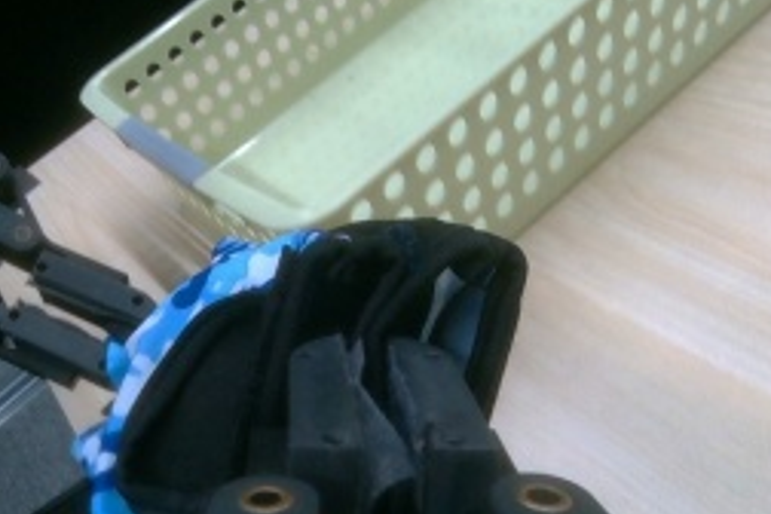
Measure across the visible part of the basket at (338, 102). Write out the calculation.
Physical size ≈ 25.8 cm
Edges: (90, 108), (656, 108)
Apparent size = 656 - 90 = 566 px
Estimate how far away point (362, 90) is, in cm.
39.5
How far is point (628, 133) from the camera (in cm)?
28.7
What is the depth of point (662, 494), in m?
0.198
